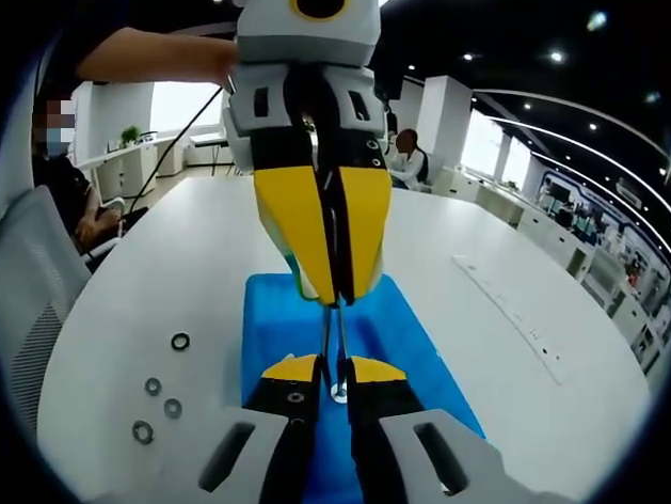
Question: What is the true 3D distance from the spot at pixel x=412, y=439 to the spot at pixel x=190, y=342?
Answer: approximately 18.4 centimetres

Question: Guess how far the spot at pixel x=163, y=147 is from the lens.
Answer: approximately 269.2 centimetres

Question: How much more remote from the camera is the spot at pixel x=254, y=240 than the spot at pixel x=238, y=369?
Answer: approximately 16.5 centimetres

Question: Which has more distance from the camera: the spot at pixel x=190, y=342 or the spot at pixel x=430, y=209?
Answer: the spot at pixel x=430, y=209

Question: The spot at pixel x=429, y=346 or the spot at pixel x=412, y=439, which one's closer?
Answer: the spot at pixel x=412, y=439

